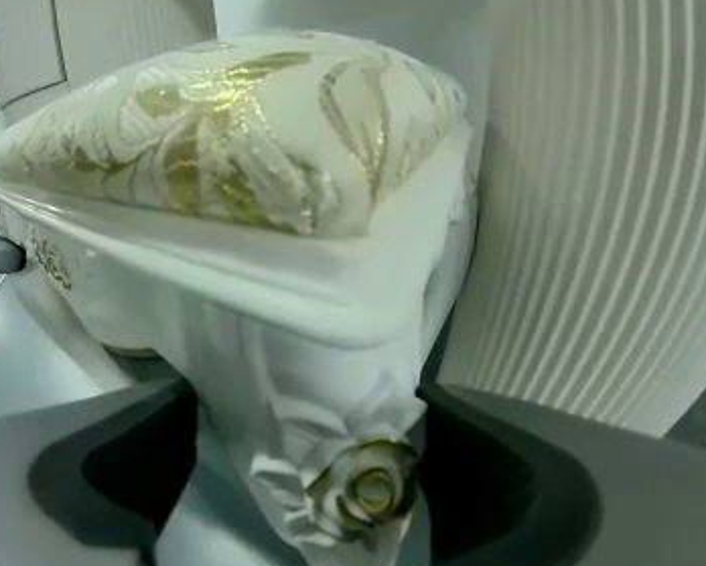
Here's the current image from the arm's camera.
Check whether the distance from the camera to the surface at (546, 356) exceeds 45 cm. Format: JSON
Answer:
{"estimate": false}
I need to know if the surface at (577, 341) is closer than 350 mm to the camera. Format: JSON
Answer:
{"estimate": true}
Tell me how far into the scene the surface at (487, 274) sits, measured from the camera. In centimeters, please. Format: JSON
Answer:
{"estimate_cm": 27.9}
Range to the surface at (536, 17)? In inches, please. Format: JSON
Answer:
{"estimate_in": 5.8}
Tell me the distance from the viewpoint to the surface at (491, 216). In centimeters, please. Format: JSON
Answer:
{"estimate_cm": 25.5}
